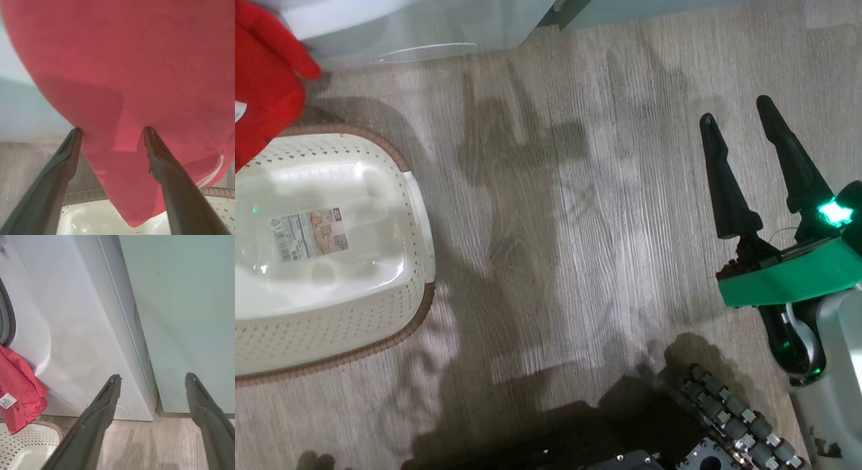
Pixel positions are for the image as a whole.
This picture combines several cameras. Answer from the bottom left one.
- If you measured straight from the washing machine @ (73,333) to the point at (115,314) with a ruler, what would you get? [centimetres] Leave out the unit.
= 7
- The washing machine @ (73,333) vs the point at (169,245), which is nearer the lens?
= point at (169,245)
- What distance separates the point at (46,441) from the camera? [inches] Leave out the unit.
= 19
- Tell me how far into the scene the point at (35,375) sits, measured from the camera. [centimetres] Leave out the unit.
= 37
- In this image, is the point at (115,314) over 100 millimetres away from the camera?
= Yes.
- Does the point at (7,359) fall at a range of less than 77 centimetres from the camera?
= Yes.
